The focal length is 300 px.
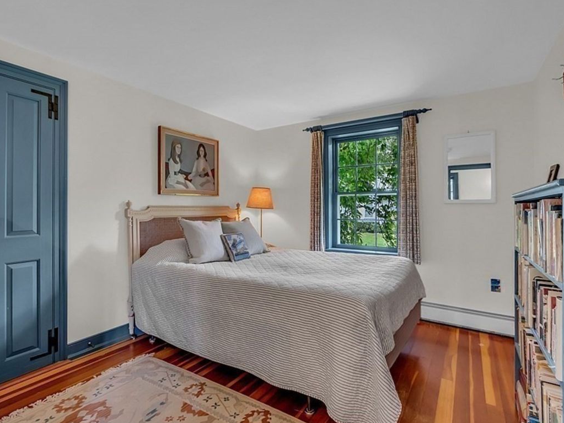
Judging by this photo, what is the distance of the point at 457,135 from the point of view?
324 cm

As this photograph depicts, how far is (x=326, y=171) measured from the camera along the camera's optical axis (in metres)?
4.05

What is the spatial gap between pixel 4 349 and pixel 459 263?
399 cm

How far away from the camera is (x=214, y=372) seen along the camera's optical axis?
2.24 meters

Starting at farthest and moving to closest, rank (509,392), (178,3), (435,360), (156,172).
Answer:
(156,172)
(435,360)
(509,392)
(178,3)

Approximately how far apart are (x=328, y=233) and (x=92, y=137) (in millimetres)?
2843

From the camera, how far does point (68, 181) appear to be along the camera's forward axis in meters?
2.37

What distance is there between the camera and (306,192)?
418 centimetres

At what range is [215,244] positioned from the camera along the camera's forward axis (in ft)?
9.49

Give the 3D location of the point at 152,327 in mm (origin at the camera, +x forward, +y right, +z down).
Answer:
(2621, -1143, 1019)

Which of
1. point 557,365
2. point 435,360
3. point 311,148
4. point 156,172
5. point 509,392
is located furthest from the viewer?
point 311,148

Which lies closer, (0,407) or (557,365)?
(557,365)

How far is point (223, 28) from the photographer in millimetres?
1994

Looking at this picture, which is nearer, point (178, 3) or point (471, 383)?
point (178, 3)

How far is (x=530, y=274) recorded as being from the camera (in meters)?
1.54

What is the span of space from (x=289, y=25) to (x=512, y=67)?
1983mm

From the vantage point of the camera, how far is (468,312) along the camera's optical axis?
319 cm

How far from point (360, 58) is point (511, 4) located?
3.01ft

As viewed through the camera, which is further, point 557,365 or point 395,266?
point 395,266

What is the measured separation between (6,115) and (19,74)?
1.07 feet

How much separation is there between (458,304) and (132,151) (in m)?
3.63

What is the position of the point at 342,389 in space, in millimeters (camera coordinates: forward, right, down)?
(1599, 310, 929)

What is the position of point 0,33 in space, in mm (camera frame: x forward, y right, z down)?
(1978, -1902, -1200)
